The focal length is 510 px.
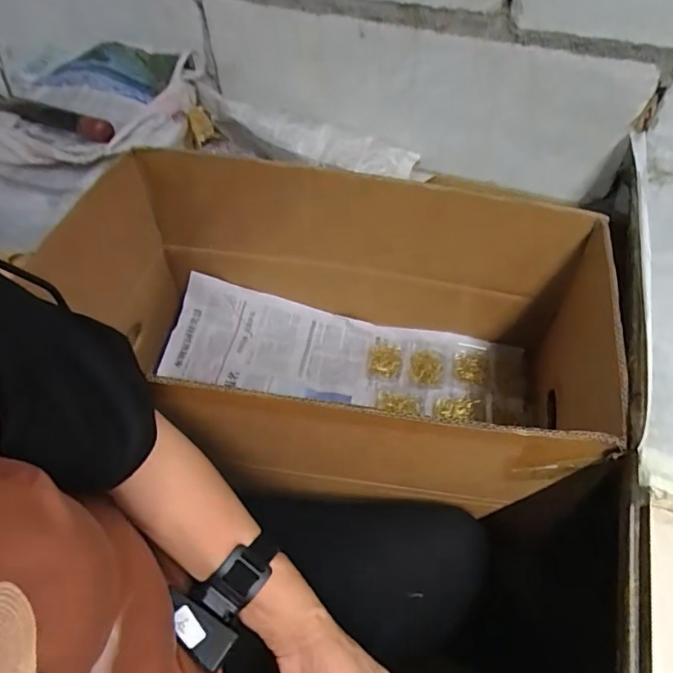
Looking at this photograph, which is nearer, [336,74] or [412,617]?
[412,617]

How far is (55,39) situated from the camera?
87.9 centimetres

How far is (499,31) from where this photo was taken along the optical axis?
61.5 centimetres

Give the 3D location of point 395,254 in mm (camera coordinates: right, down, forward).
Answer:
(84, -113, 714)

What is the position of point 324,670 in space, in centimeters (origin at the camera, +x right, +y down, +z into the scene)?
(-0.9, 24.9, 36.6)

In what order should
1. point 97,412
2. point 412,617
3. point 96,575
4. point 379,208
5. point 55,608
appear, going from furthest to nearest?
point 379,208 → point 412,617 → point 97,412 → point 96,575 → point 55,608

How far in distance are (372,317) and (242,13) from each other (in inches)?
17.45

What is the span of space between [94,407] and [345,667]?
263 mm

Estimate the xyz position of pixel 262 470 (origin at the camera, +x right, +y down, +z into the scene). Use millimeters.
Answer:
(-80, 147, 554)

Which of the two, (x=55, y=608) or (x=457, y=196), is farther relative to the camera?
(x=457, y=196)

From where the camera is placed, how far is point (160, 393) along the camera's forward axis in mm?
452

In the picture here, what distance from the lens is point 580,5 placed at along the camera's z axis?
0.570 m

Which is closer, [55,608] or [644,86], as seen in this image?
[55,608]

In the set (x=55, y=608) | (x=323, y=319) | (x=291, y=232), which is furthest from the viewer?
(x=323, y=319)

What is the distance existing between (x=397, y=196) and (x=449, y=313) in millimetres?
230

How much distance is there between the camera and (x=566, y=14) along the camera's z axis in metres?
0.578

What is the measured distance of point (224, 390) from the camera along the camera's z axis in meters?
0.439

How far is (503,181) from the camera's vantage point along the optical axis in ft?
2.463

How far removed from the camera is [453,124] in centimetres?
70.9

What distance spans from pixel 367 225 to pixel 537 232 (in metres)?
0.216

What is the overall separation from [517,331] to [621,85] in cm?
33.9

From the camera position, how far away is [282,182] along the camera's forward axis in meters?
0.644

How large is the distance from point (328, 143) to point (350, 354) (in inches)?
12.06
